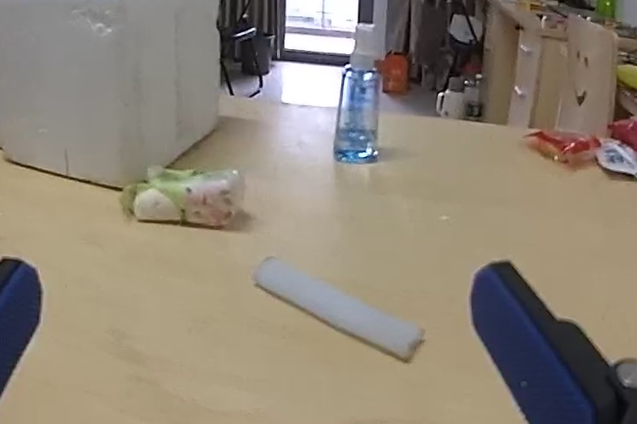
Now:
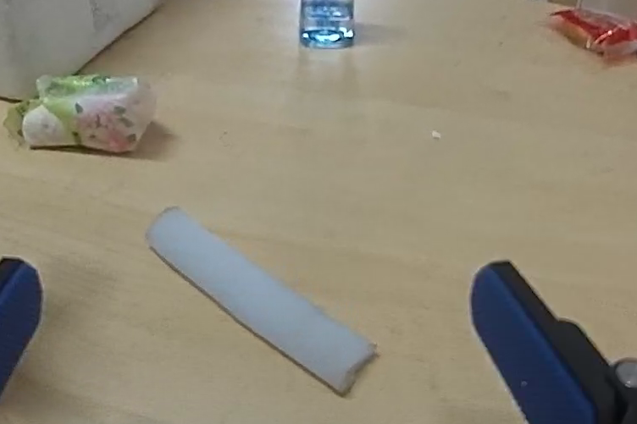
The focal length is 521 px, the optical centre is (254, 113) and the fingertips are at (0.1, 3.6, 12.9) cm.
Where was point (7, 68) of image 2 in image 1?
[114, 161]
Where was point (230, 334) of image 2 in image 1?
[325, 334]
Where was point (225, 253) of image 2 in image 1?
[317, 285]
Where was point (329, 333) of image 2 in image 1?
[395, 326]
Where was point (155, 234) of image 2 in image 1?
[261, 275]
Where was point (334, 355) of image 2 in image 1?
[399, 337]
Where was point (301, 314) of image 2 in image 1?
[374, 316]
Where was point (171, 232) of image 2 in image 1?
[273, 272]
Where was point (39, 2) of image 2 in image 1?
[146, 110]
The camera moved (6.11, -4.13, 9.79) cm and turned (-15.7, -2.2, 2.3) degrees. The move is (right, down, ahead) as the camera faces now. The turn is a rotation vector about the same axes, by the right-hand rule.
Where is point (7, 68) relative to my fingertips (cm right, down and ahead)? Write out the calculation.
Match in image 1: (114, 161)
Lens distortion: too large to triangulate
Depth ≈ 30.5 cm
Right of the camera ≈ -15.8 cm
Down from the camera ≈ -2.9 cm
From the fingertips = (right, down, depth) - fingertips = (-15.8, -2.9, 30.5) - (0.1, 3.6, 12.9) = (-15.9, -6.5, 17.6) cm
Would closing now pinch that exact spot? no
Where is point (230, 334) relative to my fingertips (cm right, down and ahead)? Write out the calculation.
Match in image 1: (325, 334)
Lens distortion: noticeable, but triangulation still works here
Without the rotation = (325, 334) rotated by (15.7, 2.2, -2.3) degrees = (345, 177)
Disparity in y = 177 - 334 = -157 px
Pixels from centre = 177 - 113 = 64 px
Depth = (focal length · move down - pixels from centre · move ahead) / disparity = (521 · (-4.13) - 64 · 9.79) / (-157) = (-2151.73 - 626.56) / (-157) = -2778.29 / (-157) = 17.7 cm
Right of the camera ≈ -0.9 cm
Down from the camera ≈ 8.0 cm
From the fingertips = (right, down, depth) - fingertips = (-0.9, 8.0, 17.7) - (0.1, 3.6, 12.9) = (-1.0, 4.4, 4.8) cm
Would closing now pinch that exact spot? no
